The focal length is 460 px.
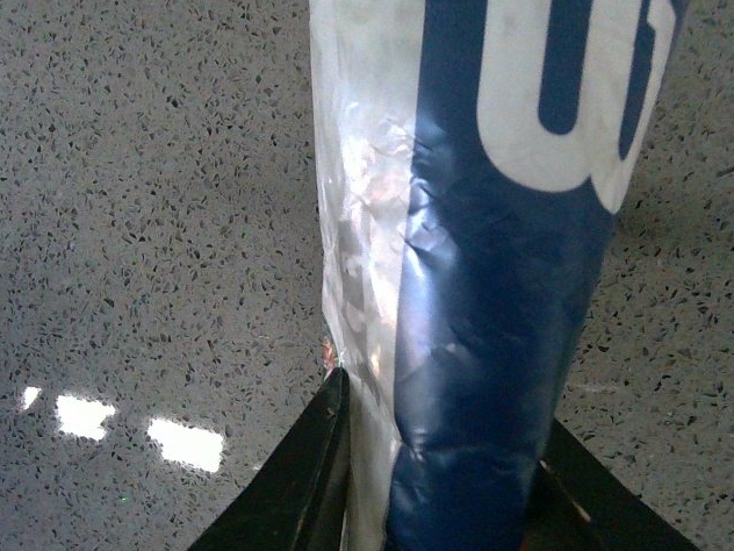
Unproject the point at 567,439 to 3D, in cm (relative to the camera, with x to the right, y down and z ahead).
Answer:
(3.2, 2.6, 7.3)

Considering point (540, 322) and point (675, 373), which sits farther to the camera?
point (675, 373)

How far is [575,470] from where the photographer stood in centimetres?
6.7

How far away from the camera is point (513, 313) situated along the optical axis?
61 millimetres

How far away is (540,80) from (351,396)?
2.26 inches

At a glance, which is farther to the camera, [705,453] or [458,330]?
[705,453]

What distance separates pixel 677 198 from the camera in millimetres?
127

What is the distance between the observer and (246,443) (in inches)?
6.13

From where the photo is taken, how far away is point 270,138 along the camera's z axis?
14.8cm

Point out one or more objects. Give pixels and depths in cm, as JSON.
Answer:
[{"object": "can", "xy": [496, 263], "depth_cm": 6.1}]

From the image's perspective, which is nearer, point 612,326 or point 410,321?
point 410,321

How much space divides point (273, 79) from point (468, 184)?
109 millimetres

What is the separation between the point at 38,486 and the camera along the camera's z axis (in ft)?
0.568

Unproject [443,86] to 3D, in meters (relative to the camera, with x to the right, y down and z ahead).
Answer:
(0.010, -0.025, 0.061)

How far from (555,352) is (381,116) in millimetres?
41

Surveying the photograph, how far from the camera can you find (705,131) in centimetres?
12.5

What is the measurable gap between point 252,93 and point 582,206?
4.72 inches

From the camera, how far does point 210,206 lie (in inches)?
6.04
